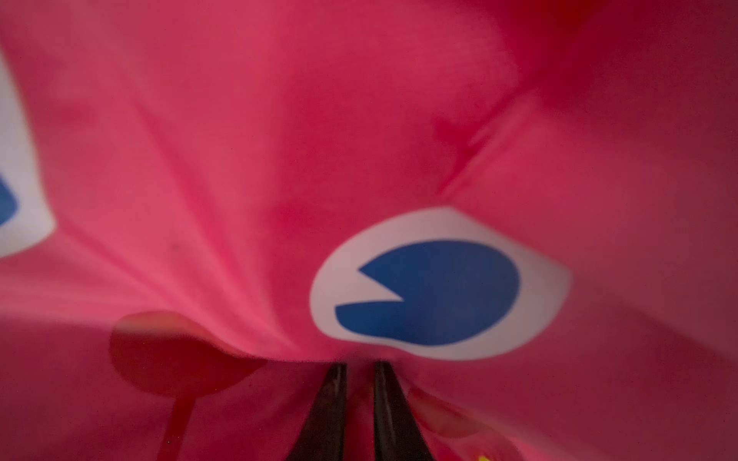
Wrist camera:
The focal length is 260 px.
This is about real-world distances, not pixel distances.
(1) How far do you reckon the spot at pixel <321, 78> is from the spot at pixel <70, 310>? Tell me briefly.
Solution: Straight line: 9.7cm.
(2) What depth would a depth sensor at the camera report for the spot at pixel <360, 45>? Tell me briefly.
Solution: Around 4.8cm.
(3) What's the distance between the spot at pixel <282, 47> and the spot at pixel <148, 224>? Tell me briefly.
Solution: About 4.9cm.
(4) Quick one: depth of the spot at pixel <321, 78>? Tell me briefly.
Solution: Estimated at 4.9cm.
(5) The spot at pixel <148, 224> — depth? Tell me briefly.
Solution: The camera is 6.2cm from the spot at pixel <148, 224>.
